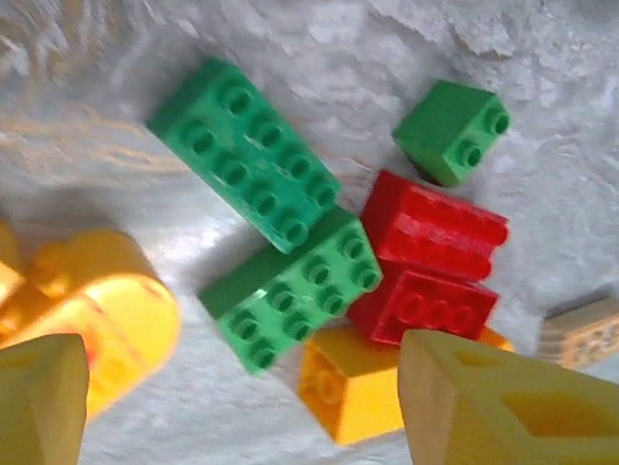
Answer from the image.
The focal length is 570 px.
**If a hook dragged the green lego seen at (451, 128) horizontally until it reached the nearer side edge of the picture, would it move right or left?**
Right.

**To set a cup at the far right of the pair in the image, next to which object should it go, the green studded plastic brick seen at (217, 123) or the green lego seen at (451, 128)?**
The green lego.

